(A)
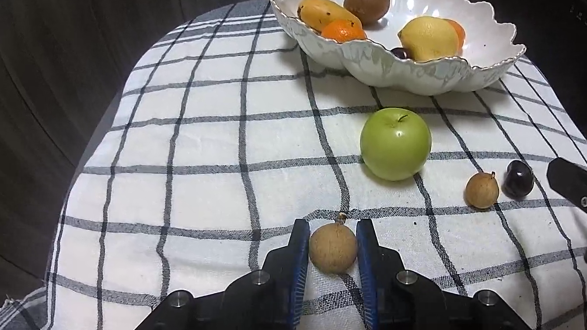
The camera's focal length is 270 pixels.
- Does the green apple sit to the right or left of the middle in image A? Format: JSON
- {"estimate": "right"}
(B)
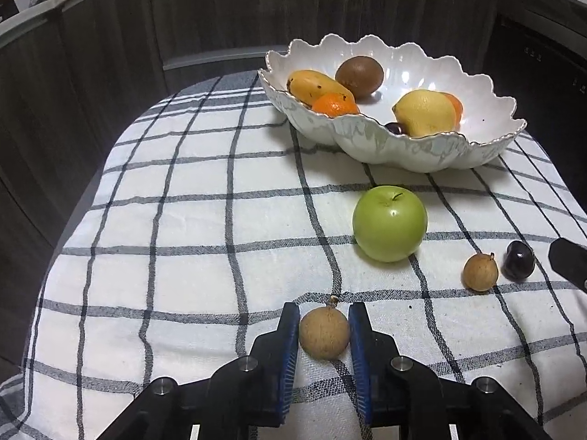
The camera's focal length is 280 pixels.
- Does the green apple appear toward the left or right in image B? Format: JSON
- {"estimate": "right"}
